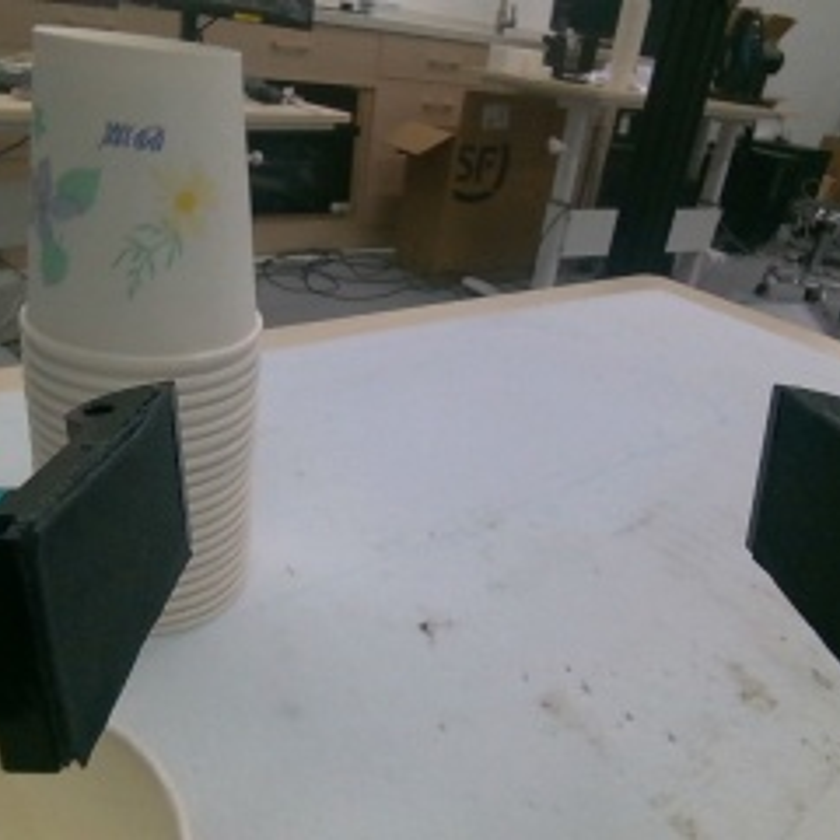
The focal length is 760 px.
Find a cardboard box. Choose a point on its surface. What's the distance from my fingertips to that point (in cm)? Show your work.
Where the fingertips would meet: at (467, 469), depth ≈ 11.4 cm
Cardboard box: at (477, 183), depth ≈ 266.6 cm
Ahead = object depth - fingertip depth = 266.6 - 11.4 = 255.2 cm
Right of the fingertips ≈ 25.2 cm
Down from the fingertips ≈ -83.4 cm
Straight-line distance = √(ahead² + right² + down²) = √(255.2² + 25.2² + (-83.4)²) = 269.7 cm
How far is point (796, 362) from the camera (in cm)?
58.5
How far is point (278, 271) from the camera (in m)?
2.699
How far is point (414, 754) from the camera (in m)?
0.226
